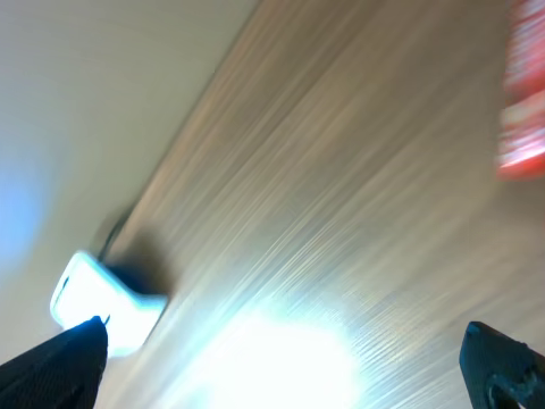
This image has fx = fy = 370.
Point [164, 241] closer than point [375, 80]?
No
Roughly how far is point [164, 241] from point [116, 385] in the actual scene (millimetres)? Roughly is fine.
254
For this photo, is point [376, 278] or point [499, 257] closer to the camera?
point [499, 257]
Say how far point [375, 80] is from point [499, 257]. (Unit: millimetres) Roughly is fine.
195
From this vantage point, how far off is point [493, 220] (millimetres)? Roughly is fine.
295
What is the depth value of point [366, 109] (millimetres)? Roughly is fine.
360
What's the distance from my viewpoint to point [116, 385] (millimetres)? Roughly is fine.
578
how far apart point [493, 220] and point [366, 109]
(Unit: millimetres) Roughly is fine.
154
